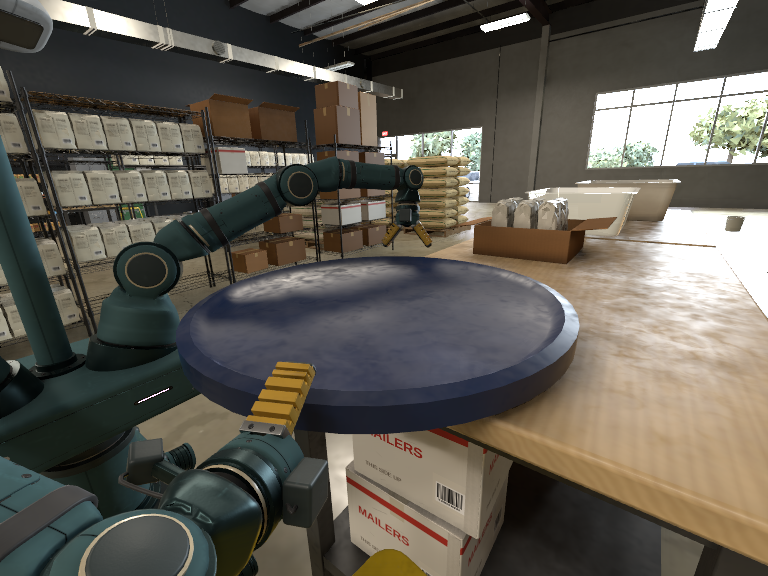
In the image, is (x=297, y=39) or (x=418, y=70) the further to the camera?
(x=418, y=70)

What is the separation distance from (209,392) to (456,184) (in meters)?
7.27

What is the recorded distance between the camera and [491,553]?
86.1 centimetres

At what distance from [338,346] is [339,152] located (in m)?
4.53

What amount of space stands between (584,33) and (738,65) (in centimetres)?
419.3

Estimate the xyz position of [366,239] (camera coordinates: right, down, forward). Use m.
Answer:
(-0.270, -0.749, 5.418)

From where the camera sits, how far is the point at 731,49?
9.54 meters

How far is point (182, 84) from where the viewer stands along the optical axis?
1008.4 centimetres

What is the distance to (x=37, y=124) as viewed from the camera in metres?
2.47

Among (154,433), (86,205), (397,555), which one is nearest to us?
(397,555)

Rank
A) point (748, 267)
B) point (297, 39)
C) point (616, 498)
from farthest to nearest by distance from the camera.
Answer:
point (297, 39), point (748, 267), point (616, 498)

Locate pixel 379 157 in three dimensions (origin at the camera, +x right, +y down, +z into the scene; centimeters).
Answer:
(-6.7, -195.6, 526.0)

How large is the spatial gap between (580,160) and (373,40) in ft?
30.45

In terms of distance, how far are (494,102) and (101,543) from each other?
51.616 feet

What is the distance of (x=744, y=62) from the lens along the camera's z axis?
946.5cm

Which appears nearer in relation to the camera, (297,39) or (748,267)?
(748,267)

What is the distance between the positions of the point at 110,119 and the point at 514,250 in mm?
3305

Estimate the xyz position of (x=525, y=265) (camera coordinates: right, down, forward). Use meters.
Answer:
(0.428, -0.068, 1.060)

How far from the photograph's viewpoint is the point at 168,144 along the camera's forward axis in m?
3.12

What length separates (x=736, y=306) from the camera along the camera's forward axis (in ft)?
2.32

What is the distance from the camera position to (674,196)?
11.03 meters

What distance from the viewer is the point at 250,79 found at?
11.66m

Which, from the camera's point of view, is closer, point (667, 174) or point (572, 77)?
point (667, 174)
